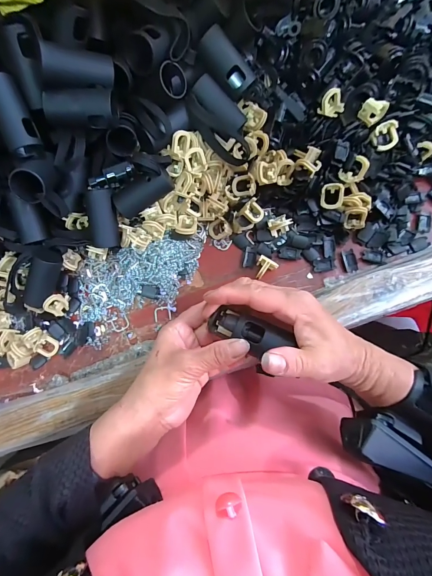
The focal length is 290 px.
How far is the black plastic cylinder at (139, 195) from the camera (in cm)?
29.5
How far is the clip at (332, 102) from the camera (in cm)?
31.5
